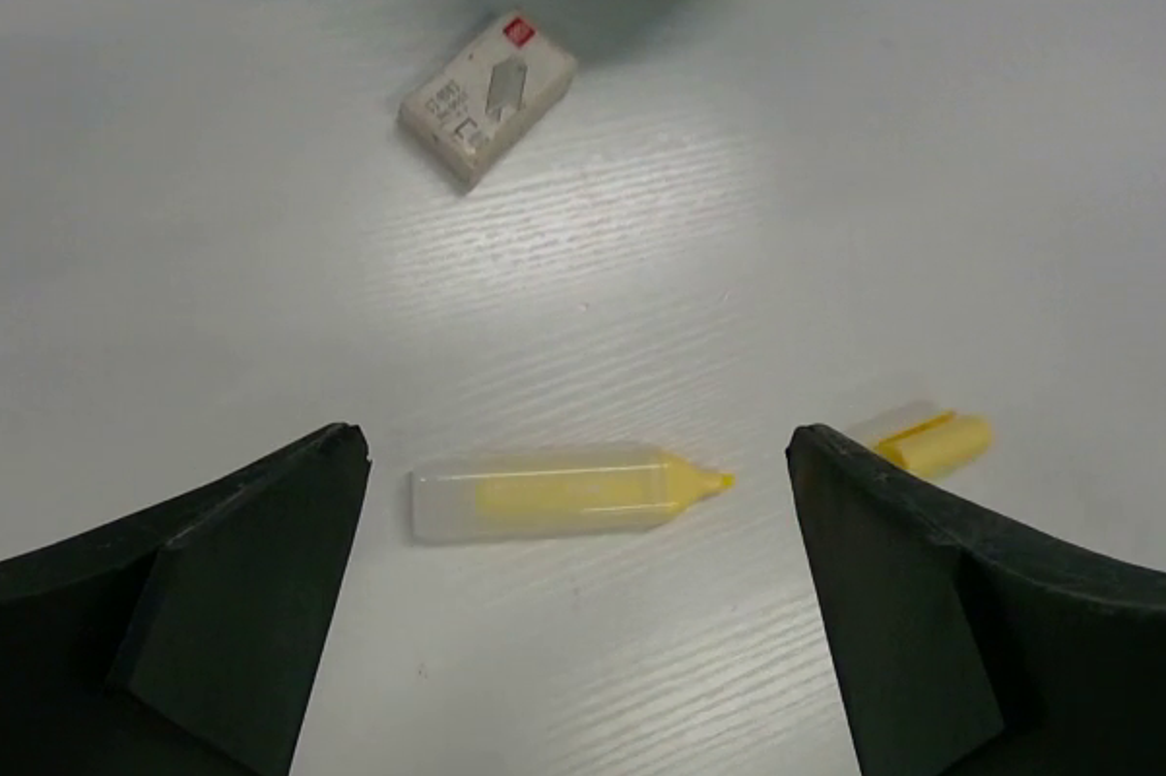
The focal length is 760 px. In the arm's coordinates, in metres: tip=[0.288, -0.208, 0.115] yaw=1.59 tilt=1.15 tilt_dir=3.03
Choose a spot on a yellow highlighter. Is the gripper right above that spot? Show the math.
Yellow highlighter: at (602, 489)
Going straight down, the gripper lands at: (503, 476)
Offset right in the image ≈ 0.030 m
Offset up in the image ≈ -0.005 m
Image right, in the arm's axes = (cos(yaw), sin(yaw)) = (cos(1.59), sin(1.59)) = (-0.019, 1.000)
Image up, in the arm's axes = (-sin(yaw), cos(yaw)) = (-1.000, -0.019)
Move = offset right × image right + offset up × image up = 0.030 × (-0.019, 1.000) + (-0.005) × (-1.000, -0.019) = (0.004, 0.030) m
Target = tip + move = (0.288, -0.208) + (0.004, 0.030) = (0.292, -0.178) m
Length of the move = √(0.004² + 0.030²) = 0.030 m
Lined up (within 0.02 m)? 0.030 ≥ 0.02, so no
